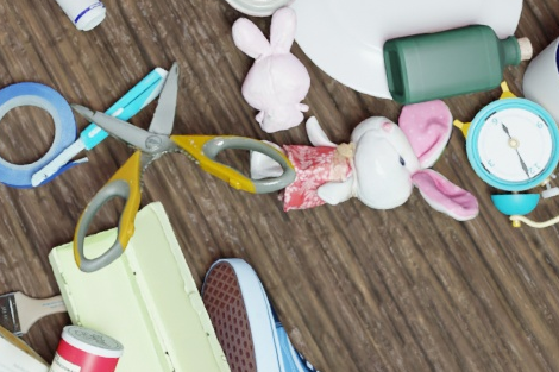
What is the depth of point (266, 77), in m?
0.97
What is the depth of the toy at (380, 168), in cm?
96.9
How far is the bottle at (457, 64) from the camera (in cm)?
100.1
